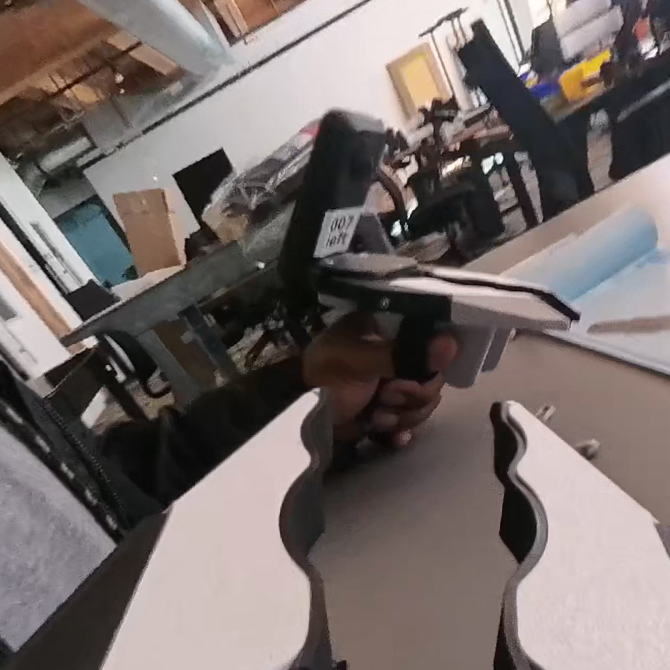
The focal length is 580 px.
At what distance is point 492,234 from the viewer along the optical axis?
452.7 centimetres

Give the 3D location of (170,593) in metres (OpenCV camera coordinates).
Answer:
(-0.022, 0.036, 0.077)

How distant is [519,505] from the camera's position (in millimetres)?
94

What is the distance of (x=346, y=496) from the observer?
1.217 ft

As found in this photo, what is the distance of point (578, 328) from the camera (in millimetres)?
403

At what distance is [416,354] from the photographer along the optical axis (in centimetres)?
33.7

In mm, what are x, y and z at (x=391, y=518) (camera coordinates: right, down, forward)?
(35, 109, 318)

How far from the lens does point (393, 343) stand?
34.9 cm

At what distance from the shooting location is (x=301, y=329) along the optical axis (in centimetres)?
282.4

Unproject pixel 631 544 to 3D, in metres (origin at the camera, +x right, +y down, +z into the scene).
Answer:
(0.047, 0.033, 0.079)

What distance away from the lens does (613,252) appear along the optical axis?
452mm

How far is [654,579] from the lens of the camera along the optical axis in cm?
7.2
